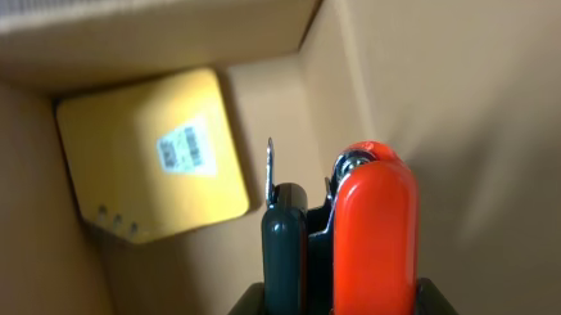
Q1. the barcode label at (182, 145), width
Answer in inches. No need to be exact.
A1. 1 inch

Q2. What's the distance to the barcode label at (182, 145) from the camera position? Answer in inches. No need to be exact.
A2. 8 inches

